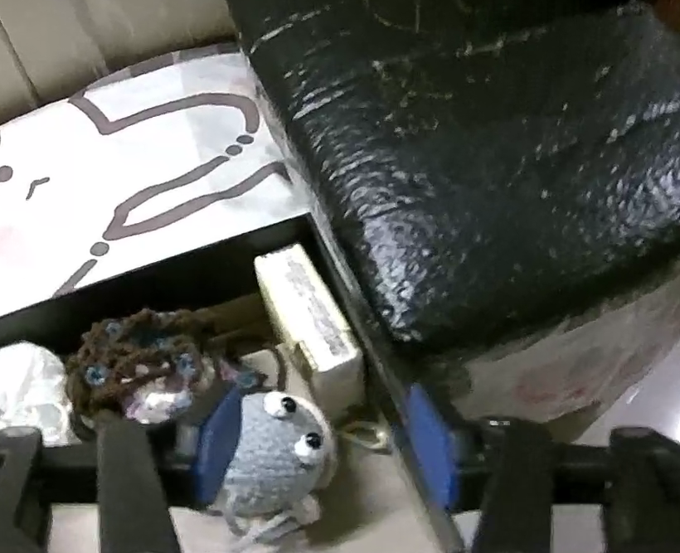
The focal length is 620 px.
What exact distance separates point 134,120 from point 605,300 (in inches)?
14.55

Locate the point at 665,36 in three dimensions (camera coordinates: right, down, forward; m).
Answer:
(0.199, -0.143, 0.318)

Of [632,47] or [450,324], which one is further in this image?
[632,47]

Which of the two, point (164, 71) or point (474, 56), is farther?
point (164, 71)

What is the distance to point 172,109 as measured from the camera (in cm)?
46.3

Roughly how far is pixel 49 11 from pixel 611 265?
453 millimetres

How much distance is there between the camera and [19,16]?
42.8 cm

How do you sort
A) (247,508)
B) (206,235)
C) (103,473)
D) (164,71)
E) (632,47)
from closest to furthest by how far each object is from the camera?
(103,473) → (247,508) → (632,47) → (206,235) → (164,71)

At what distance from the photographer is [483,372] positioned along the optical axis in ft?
0.916

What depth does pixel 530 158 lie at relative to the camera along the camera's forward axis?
28.6cm

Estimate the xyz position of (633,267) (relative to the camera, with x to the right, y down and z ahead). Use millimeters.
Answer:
(133, -3, 259)

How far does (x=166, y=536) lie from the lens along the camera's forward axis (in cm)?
6.2

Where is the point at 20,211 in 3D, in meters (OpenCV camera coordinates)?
(-0.241, -0.047, 0.422)

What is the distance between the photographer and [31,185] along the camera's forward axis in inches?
17.17

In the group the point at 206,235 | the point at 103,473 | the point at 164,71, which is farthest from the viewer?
the point at 164,71

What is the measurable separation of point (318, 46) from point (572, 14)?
0.522ft

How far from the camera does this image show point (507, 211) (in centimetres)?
27.4

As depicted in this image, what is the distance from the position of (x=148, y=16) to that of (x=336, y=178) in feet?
0.945

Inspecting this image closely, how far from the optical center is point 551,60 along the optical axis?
0.318 metres

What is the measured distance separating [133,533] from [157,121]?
0.438 metres

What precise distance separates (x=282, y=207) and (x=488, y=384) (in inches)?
6.88

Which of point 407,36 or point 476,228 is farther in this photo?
point 407,36

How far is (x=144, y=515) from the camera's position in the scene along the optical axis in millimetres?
66
